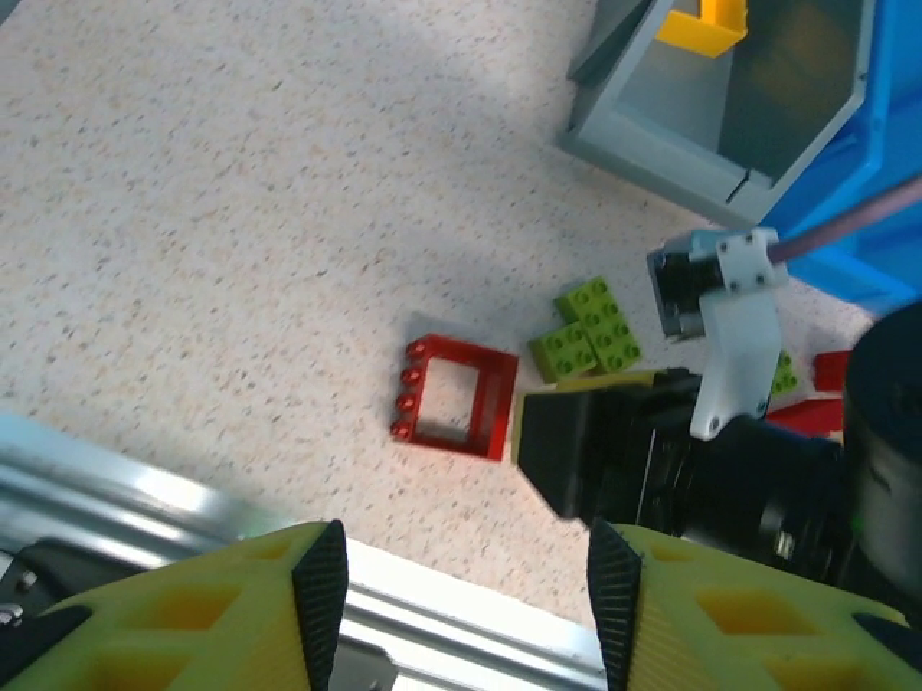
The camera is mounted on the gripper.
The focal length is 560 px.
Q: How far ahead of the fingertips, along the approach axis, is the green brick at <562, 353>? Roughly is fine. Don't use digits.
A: Ten inches
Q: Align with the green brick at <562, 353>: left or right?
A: Right
